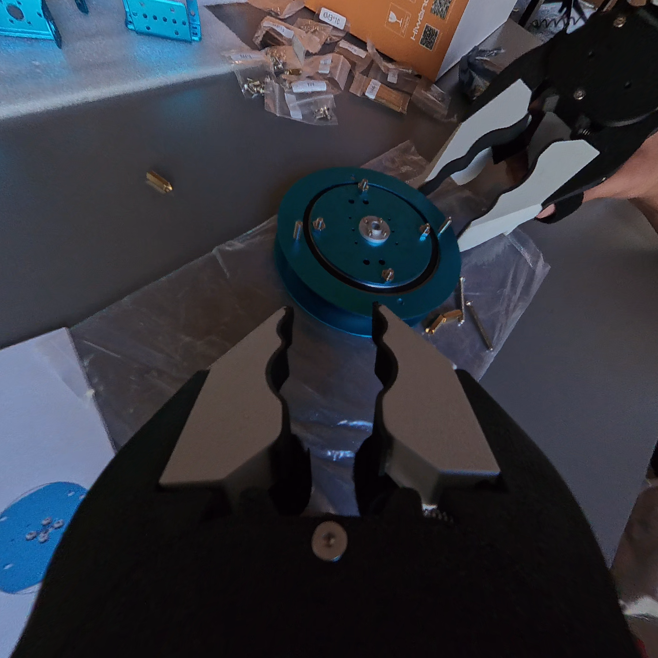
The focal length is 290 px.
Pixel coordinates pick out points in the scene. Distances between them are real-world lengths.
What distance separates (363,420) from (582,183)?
19.8 cm

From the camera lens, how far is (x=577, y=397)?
0.196 metres

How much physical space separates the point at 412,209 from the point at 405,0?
26.6 centimetres

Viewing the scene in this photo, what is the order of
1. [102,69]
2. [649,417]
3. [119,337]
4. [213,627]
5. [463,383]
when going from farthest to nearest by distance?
[102,69]
[649,417]
[119,337]
[463,383]
[213,627]

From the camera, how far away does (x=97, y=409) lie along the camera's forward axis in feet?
0.451

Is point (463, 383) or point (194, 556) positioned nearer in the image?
point (194, 556)

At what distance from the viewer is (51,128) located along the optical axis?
7.97 inches

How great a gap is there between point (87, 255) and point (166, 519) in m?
0.172

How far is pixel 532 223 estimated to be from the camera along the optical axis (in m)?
0.268

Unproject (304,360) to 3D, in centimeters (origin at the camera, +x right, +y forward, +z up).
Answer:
(-1.3, 16.8, -1.8)

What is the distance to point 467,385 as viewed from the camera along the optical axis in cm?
8.6

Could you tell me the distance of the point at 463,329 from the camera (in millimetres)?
201

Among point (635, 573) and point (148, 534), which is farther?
point (635, 573)

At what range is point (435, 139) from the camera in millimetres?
294

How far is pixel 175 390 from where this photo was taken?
14.8 centimetres

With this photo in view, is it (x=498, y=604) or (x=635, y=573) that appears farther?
(x=635, y=573)

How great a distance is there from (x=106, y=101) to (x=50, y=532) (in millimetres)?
272

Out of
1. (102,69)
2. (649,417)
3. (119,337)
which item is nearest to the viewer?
(119,337)

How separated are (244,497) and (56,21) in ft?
1.257

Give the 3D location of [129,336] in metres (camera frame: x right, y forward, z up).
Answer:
(-0.102, 0.155, -0.004)

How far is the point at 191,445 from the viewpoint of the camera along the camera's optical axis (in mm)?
70

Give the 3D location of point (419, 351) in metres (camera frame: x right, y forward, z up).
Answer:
(0.032, 0.101, -0.008)

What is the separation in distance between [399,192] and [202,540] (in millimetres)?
219
